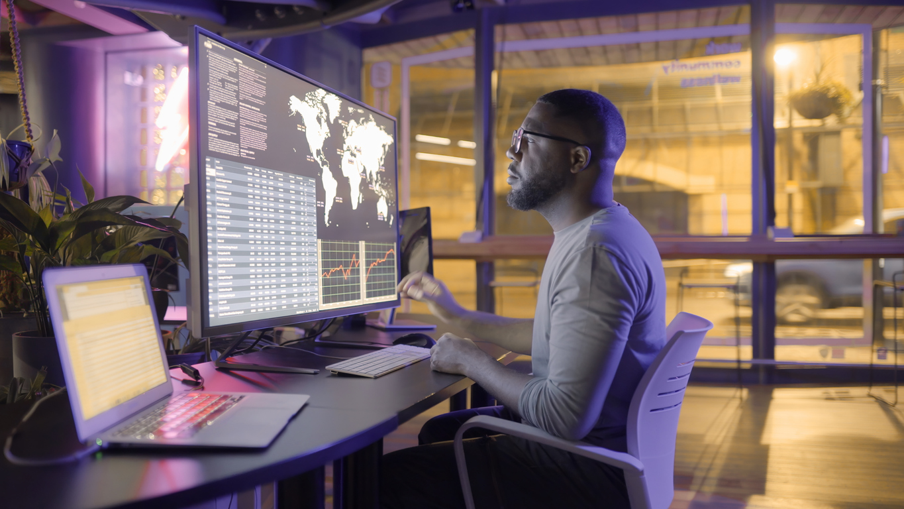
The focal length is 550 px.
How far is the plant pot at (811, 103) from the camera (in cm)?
438.3
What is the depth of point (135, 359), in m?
0.734
